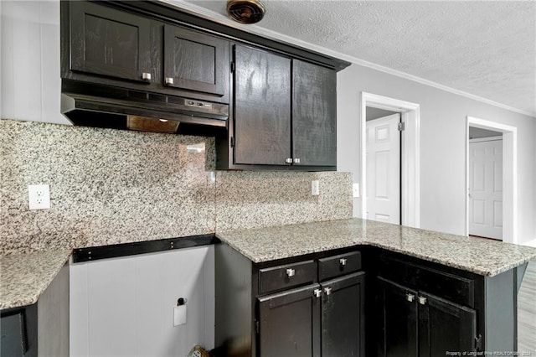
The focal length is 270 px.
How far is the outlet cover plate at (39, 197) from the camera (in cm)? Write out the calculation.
Endpoints: (39, 184), (39, 209)
Actual span ≈ 13.3 cm
Span in pixels = 209 - 184 = 25 px
Distance from the camera = focal length * actual span / span in pixels = 270 * 13.3 / 25 = 143.6 cm
